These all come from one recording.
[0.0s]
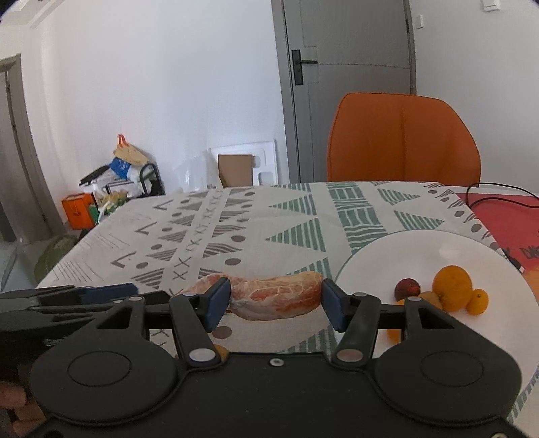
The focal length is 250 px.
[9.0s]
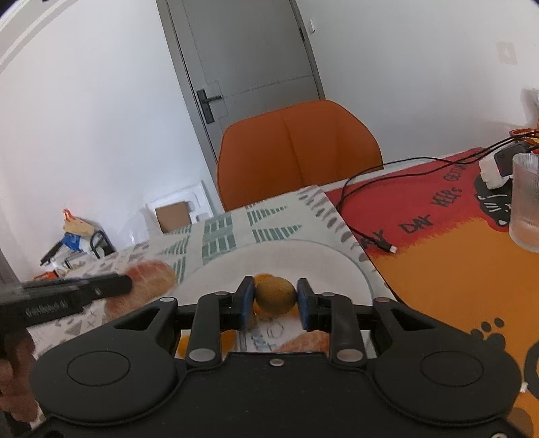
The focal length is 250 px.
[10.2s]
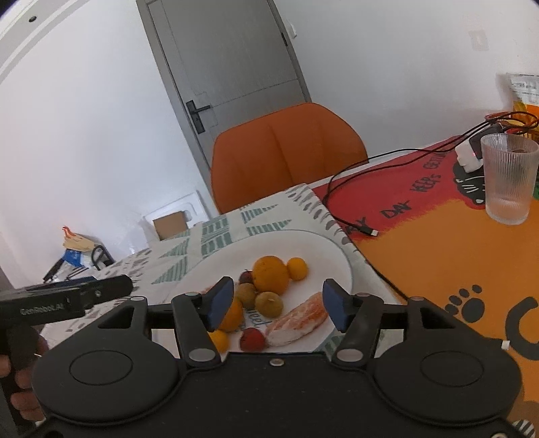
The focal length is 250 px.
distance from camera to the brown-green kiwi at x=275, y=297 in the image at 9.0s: 0.119 metres
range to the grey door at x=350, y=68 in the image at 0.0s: 1.286 metres
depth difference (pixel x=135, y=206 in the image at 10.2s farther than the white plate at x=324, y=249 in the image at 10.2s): 1.364 metres
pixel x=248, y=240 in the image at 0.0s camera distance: 0.324 metres
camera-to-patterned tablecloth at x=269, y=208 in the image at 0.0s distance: 0.392 metres
